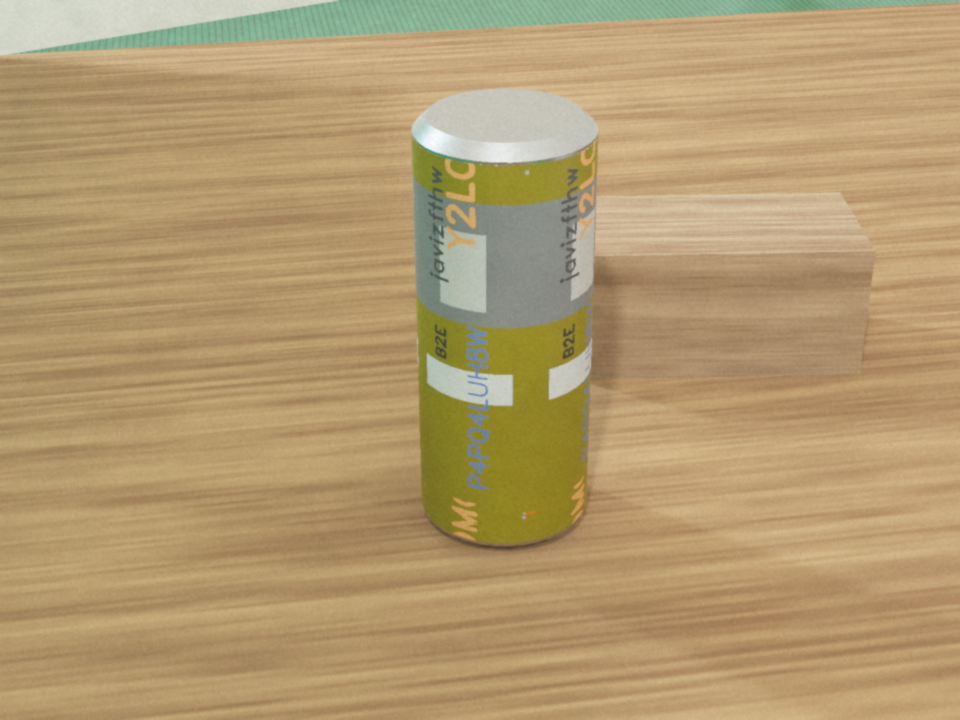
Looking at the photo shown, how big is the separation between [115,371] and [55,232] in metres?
0.140

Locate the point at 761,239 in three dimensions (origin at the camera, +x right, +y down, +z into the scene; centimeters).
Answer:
(10.3, -4.4, 56.4)

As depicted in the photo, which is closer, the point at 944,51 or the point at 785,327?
the point at 785,327

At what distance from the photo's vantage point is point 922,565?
47.4 cm

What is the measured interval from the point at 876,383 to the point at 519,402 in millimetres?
181

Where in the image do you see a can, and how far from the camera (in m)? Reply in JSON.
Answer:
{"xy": [504, 312], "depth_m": 0.439}

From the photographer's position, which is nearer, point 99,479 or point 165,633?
point 165,633

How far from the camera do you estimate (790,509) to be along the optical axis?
501 mm

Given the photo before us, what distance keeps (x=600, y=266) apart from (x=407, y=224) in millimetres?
169

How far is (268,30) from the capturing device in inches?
119.12

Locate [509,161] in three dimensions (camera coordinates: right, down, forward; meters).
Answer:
(0.008, -0.053, 0.417)

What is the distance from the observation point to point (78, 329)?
61.5 centimetres

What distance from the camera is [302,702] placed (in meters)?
0.421

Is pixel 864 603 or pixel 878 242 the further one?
pixel 878 242

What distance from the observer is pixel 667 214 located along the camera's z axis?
0.585 m

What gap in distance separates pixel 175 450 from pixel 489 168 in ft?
0.588

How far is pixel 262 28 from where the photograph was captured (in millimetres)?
3038

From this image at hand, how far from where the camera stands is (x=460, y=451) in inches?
18.31
